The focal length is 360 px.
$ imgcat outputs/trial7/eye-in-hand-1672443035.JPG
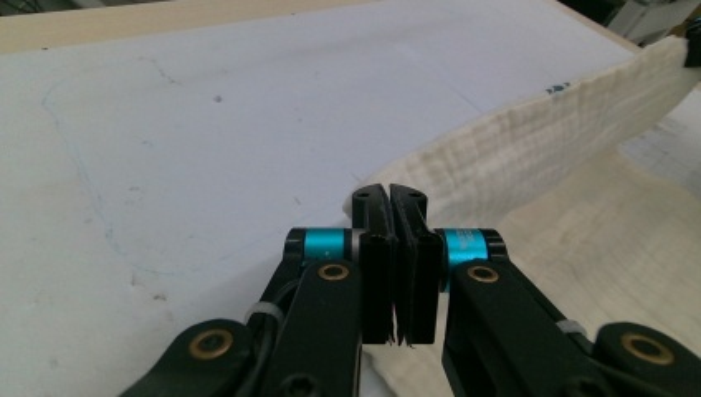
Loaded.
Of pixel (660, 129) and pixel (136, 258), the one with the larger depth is pixel (660, 129).
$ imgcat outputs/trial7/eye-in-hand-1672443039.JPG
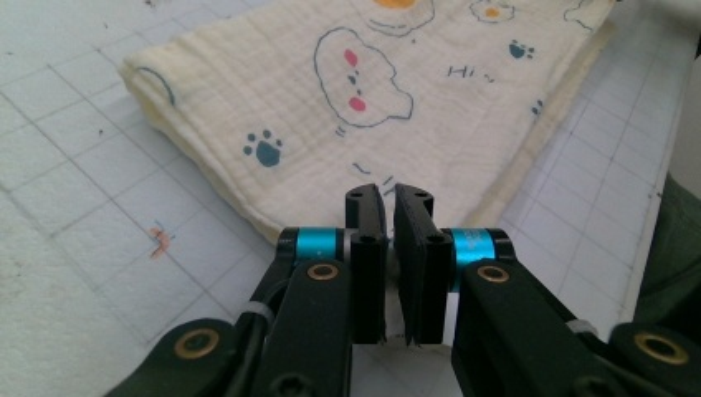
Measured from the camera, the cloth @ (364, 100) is 0.168m away.
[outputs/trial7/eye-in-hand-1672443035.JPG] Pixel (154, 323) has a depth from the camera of 0.153m.
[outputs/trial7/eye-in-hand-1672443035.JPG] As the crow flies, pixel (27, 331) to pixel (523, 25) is 0.540m.
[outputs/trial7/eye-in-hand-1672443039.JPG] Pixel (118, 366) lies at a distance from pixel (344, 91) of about 0.132m.
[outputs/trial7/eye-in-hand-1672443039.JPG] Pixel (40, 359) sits 0.096m from the camera.
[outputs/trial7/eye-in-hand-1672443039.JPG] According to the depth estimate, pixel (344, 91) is 0.165m from the camera.
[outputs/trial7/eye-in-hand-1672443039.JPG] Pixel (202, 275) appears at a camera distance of 0.116m.
